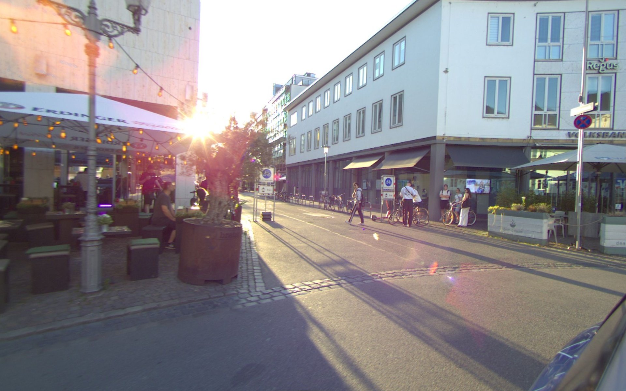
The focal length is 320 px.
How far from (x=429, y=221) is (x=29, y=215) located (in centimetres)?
1410

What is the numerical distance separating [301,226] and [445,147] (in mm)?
9315

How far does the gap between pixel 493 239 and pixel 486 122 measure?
8.28 m

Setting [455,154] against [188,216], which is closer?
[188,216]

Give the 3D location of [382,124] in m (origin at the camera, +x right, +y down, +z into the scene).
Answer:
(4.82, -4.18, 21.04)

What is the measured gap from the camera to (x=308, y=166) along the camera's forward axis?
36018mm

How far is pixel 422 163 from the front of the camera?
19.5 m

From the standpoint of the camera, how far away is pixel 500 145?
16498 mm

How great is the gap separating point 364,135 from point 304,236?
15.4 meters

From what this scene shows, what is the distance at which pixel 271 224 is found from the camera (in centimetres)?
1196

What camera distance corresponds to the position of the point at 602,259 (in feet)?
25.5

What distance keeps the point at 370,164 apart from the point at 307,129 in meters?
12.0

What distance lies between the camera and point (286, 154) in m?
42.7

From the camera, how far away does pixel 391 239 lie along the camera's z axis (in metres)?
9.43

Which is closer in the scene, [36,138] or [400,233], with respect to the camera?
[36,138]

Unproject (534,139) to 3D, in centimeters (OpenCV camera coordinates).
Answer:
(1119, -248, 1606)

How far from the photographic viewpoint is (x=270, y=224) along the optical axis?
465 inches

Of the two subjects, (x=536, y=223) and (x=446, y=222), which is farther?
(x=446, y=222)

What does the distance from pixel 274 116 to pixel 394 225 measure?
29.8 ft

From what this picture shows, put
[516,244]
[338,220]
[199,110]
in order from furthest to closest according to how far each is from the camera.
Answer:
[338,220], [516,244], [199,110]

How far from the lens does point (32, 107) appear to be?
13.9 ft

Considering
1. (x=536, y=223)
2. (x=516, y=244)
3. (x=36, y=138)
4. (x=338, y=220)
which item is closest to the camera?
(x=36, y=138)

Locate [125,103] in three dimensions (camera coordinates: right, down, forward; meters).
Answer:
(-3.30, -1.53, 5.82)
